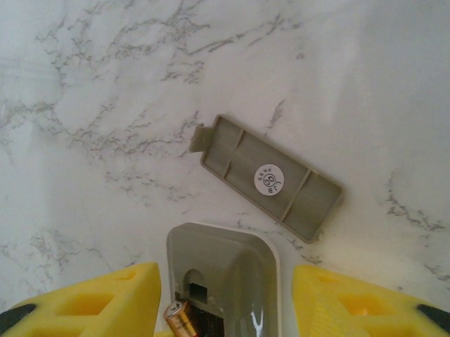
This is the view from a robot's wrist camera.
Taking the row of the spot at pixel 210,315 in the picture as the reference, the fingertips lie above it.
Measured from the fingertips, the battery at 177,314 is 1.3in away.
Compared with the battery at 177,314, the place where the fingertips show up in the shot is higher.
